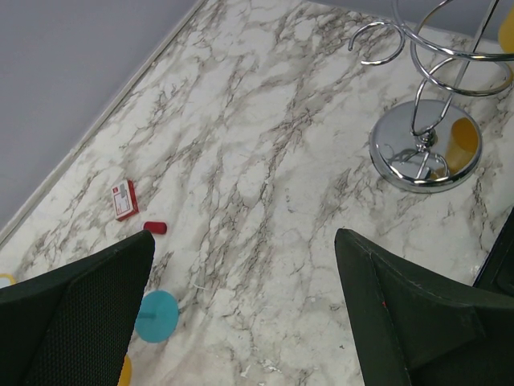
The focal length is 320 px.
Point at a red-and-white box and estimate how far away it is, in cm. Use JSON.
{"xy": [124, 195], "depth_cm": 55.9}
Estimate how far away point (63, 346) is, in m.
0.078
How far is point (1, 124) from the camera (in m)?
0.554
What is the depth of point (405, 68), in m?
0.516
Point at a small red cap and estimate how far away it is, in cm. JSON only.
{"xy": [156, 227], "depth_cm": 51.5}
